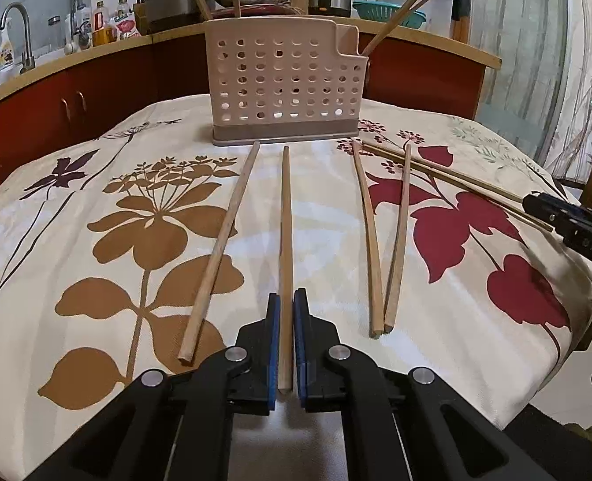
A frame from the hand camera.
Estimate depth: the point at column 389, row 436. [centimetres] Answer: 4.4 cm
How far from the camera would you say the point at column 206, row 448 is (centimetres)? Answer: 4.1 cm
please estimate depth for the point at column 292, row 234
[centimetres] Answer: 18.4 cm
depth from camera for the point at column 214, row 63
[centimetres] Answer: 22.3 cm
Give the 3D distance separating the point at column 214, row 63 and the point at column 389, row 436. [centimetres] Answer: 30.3 cm
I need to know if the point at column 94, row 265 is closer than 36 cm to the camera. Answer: yep
